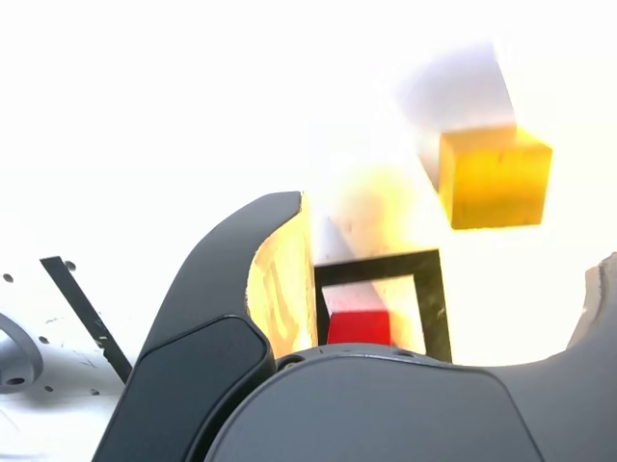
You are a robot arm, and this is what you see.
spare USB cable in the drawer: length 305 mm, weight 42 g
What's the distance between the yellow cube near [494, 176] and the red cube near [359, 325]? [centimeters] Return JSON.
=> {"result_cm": 13.0}
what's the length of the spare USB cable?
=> The spare USB cable is 305 mm long.
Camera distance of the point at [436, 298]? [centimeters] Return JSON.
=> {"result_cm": 24.8}
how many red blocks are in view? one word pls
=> One
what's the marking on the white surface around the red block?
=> a thick black outline
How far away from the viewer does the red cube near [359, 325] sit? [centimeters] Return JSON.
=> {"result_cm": 25.0}
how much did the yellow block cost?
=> can't tell from the photo
